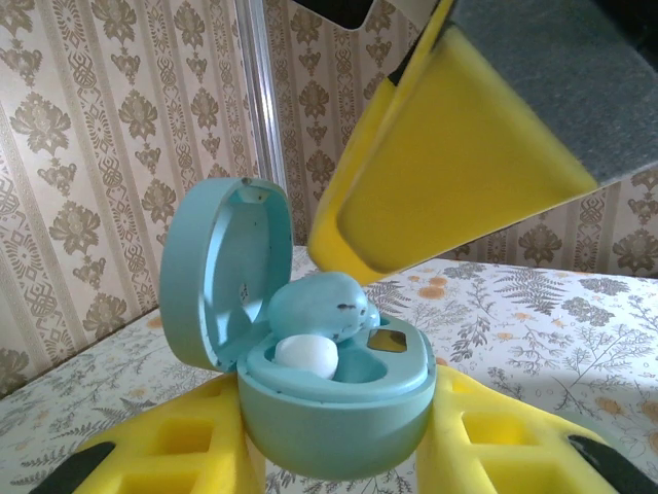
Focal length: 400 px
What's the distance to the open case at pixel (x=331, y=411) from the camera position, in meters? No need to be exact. The open case at pixel (x=331, y=411) sits about 0.06 m away.
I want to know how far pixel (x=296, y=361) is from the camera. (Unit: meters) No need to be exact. That's 0.07 m.
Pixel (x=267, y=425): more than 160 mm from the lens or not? no
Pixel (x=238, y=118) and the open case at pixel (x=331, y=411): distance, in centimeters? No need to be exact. Estimated: 82 cm.
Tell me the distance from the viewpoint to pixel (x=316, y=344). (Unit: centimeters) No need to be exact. Pixel (x=316, y=344) sits about 7 cm away.
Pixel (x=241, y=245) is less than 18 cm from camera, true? yes
